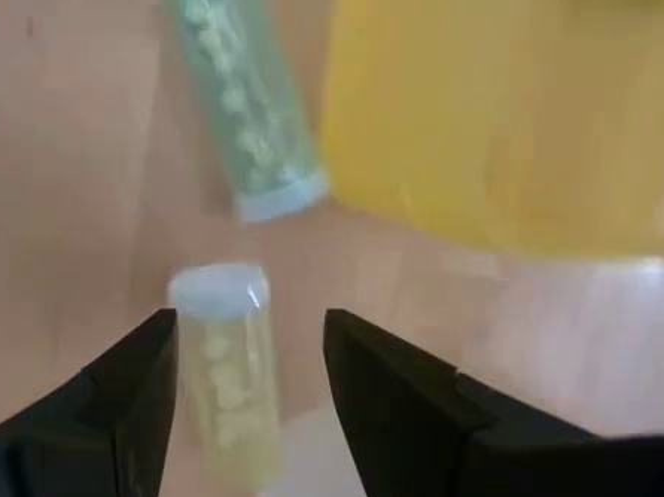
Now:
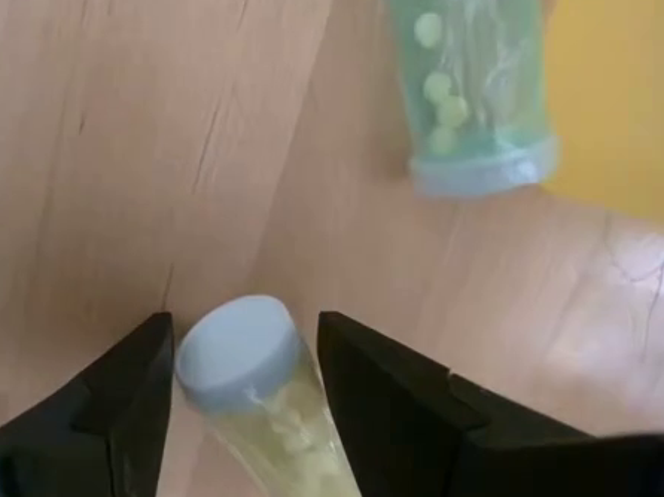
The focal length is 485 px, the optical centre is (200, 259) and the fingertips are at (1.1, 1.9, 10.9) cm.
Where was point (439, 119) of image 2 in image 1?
[256, 162]
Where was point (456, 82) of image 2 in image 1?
[255, 136]
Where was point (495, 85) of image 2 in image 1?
[274, 136]
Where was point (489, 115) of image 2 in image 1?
[278, 156]
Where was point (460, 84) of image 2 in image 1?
[258, 136]
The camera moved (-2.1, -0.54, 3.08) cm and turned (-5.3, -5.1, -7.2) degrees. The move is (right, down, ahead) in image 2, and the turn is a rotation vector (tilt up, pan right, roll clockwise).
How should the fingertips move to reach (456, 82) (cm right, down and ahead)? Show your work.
Match in image 1: (255, 136)
Lens distortion: small
Corrected for the turn = (255, 136) rotated by (5.3, 5.1, 7.2) degrees = (320, 96)
Parallax in x = 320 − 456 = -136 px
Pixels from centre = 320 − 200 = 120 px
Depth = (focal length × move right − pixels from centre × move ahead) / parallax = (485 × (-2.1) − 120 × 3.08) / (-136) = (-1018.5 − 369.6) / (-136) = -1388.1 / (-136) = 10.2 cm
Right of the camera = (x − centre x) × depth / focal length = (456 − 200) × 10.2 / 485 = 5.4 cm
Down from the camera = (y − centre y) × depth / focal length = (82 − 259) × 10.2 / 485 = -3.7 cm
From the fingertips = (right, down, depth) − fingertips = (5.4, -3.7, 10.2) − (1.1, 1.9, 10.9) = (4.3, -5.6, -0.7) cm
Between the fingers? no
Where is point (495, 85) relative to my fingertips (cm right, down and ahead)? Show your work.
Match in image 1: (274, 136)
Lens distortion: small
Corrected for the turn = (274, 136) rotated by (5.3, 5.1, 7.2) degrees = (340, 98)
Parallax in x = 340 − 495 = -155 px
Pixels from centre = 340 − 200 = 140 px
Depth = (focal length × move right − pixels from centre × move ahead) / parallax = (485 × (-2.1) − 140 × 3.08) / (-155) = (-1018.5 − 431.2) / (-155) = -1449.7 / (-155) = 9.4 cm
Right of the camera = (x − centre x) × depth / focal length = (495 − 200) × 9.4 / 485 = 5.7 cm
Down from the camera = (y − centre y) × depth / focal length = (85 − 259) × 9.4 / 485 = -3.4 cm
From the fingertips = (right, down, depth) − fingertips = (5.7, -3.4, 9.4) − (1.1, 1.9, 10.9) = (4.6, -5.3, -1.5) cm
Between the fingers? no
